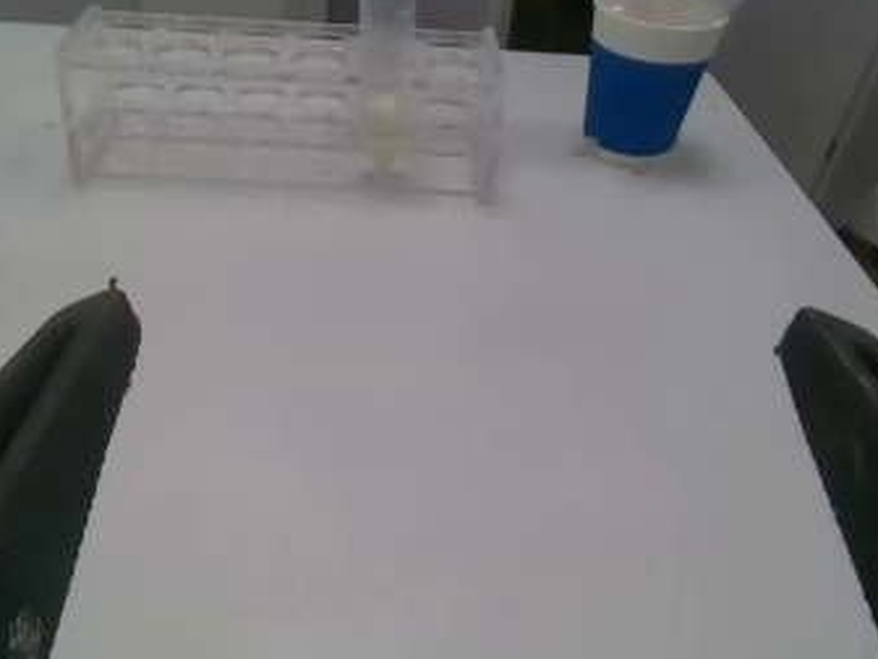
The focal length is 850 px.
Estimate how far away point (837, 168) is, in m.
1.626
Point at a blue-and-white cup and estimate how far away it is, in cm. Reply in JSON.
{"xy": [659, 24], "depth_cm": 47.3}
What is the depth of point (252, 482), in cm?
32.0
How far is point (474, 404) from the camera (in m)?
0.360
